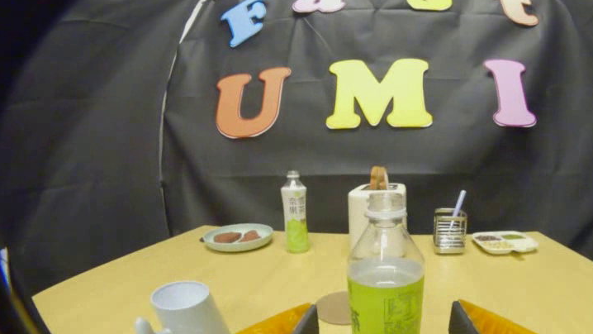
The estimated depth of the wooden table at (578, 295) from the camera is 0.172 meters.
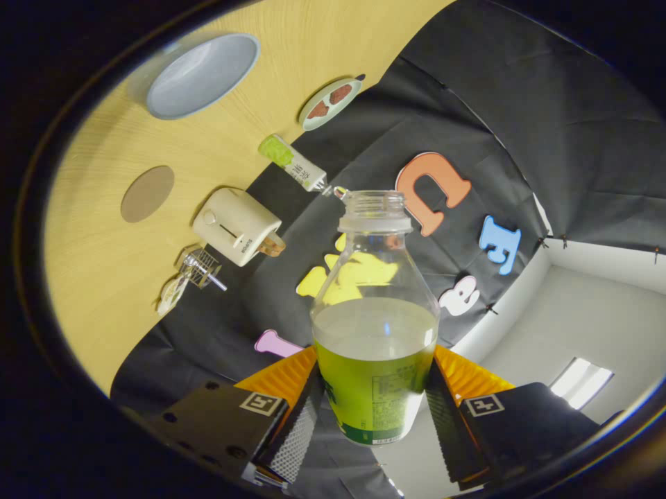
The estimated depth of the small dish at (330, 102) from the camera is 0.534 meters.
